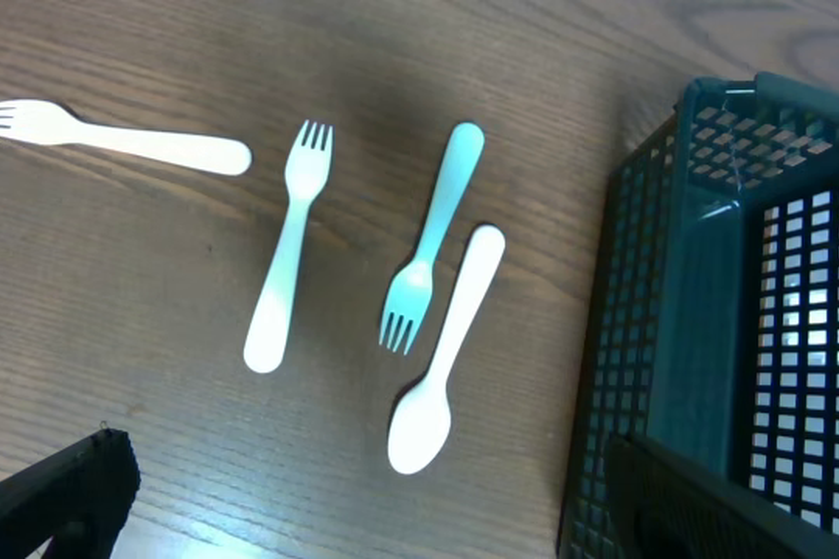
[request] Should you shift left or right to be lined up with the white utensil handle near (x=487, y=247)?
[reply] Right
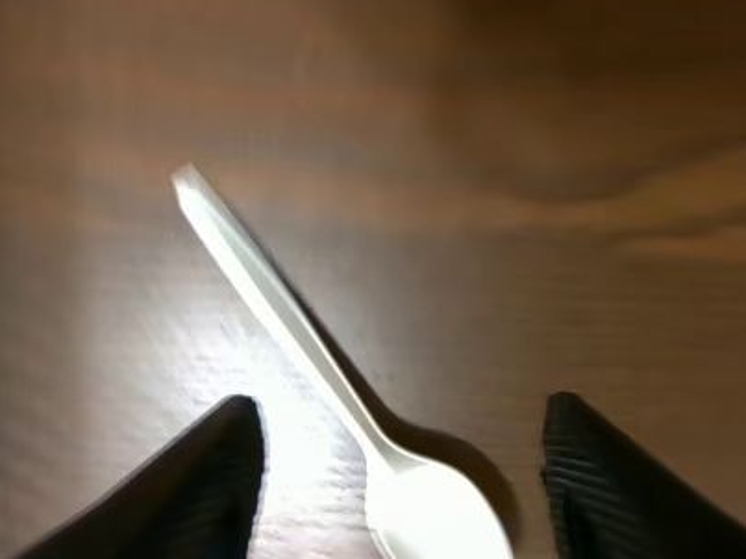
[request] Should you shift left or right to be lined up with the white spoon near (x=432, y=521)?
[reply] Right
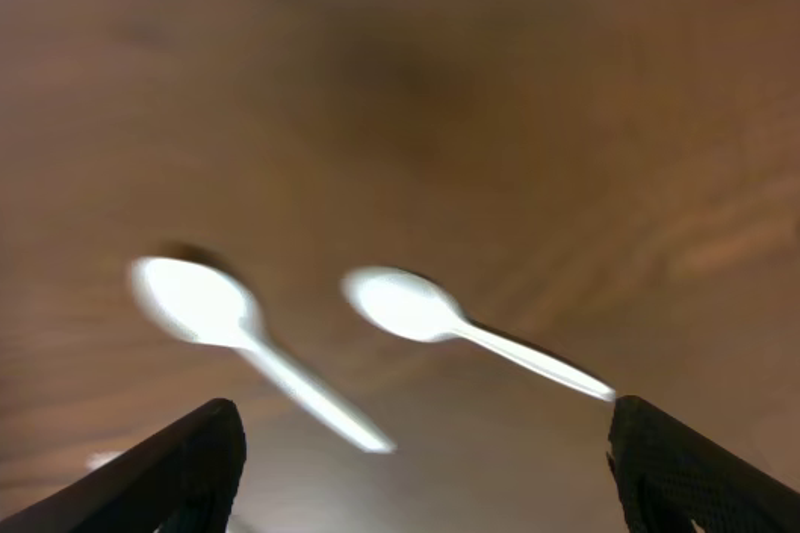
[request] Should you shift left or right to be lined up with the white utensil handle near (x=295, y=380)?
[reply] Left
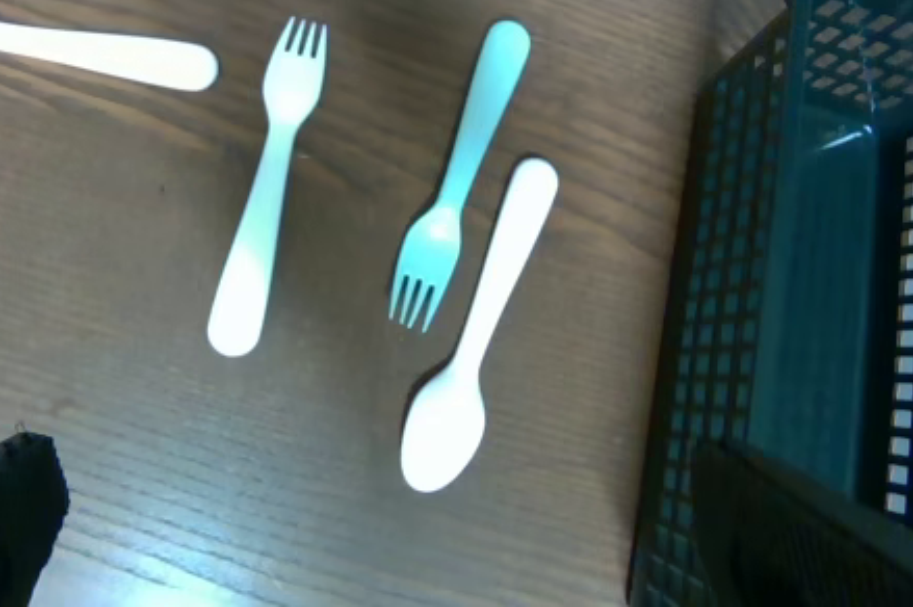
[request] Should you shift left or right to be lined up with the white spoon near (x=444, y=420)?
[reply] Right
